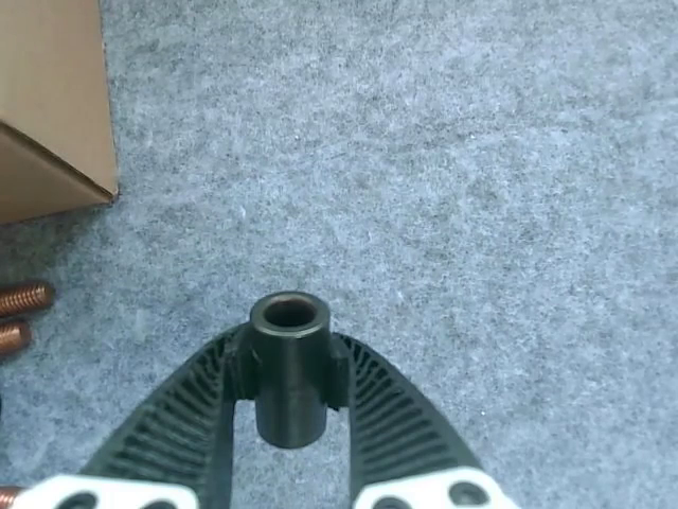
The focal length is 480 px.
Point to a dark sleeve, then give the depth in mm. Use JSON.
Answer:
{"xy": [288, 371], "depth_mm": 109}

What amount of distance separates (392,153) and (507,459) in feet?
0.372

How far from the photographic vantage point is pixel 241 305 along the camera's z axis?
172 mm

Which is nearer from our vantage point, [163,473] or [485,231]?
[163,473]

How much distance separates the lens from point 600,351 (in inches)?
6.33

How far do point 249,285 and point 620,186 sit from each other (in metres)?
0.139

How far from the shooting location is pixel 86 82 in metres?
0.175

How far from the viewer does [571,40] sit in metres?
0.187

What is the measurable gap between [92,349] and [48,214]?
5.5 centimetres

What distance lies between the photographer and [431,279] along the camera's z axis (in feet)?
0.557

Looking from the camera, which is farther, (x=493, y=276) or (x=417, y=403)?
(x=493, y=276)

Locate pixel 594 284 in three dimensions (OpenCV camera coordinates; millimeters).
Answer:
(86, 10, 166)

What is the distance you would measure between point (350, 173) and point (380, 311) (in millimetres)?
53

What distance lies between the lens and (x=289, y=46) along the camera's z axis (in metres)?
0.194

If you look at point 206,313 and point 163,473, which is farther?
point 206,313

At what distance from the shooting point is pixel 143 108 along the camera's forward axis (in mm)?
193

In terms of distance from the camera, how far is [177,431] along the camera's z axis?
8.6 cm

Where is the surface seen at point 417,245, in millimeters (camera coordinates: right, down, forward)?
(26, -3, 173)
